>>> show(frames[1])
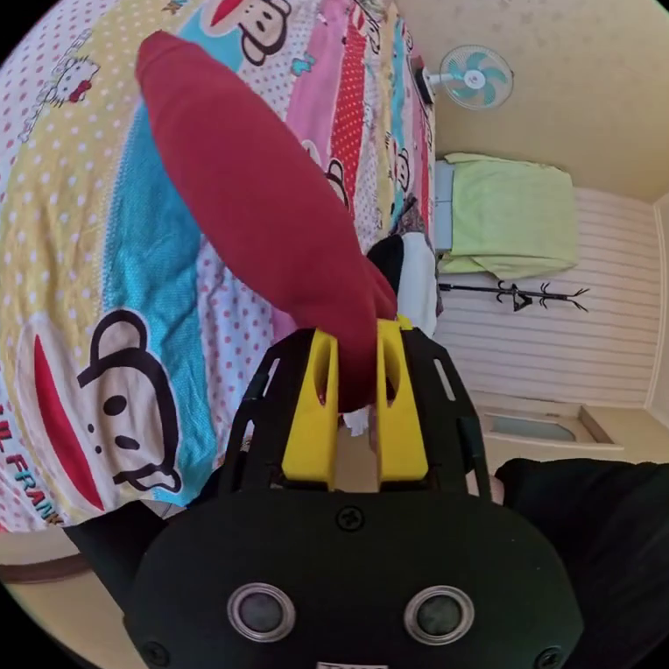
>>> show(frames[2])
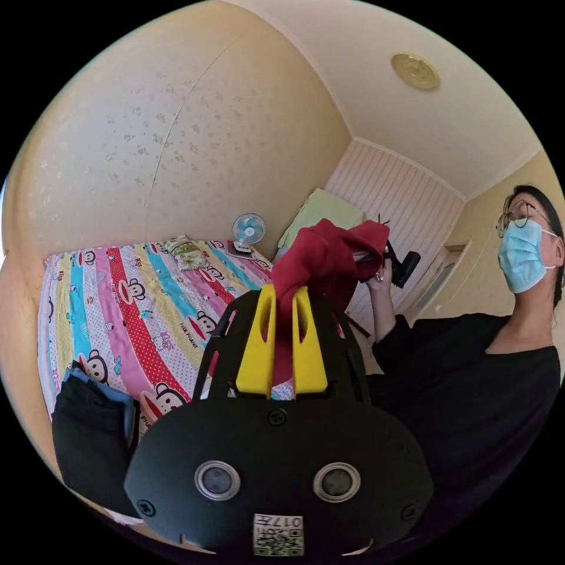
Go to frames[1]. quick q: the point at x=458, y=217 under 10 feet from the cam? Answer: Yes
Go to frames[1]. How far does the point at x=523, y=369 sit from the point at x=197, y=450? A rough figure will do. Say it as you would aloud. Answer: Nine feet
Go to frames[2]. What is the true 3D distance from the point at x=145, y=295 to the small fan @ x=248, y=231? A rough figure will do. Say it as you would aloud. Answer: Four feet
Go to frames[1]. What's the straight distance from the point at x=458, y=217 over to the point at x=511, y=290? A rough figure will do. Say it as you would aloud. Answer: Three feet
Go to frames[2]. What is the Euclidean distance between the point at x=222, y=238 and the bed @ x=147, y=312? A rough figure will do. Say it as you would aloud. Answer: Four feet
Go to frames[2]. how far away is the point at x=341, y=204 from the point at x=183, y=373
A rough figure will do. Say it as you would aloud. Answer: Nine feet
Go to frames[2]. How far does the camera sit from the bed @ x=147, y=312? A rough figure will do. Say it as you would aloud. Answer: Two feet
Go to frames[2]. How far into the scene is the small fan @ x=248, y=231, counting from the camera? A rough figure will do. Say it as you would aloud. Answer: Five feet
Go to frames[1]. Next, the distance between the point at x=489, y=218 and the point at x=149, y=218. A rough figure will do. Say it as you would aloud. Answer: Seven feet
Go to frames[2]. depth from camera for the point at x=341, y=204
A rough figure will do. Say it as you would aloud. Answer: Eight feet
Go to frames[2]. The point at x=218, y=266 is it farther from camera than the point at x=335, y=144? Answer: No
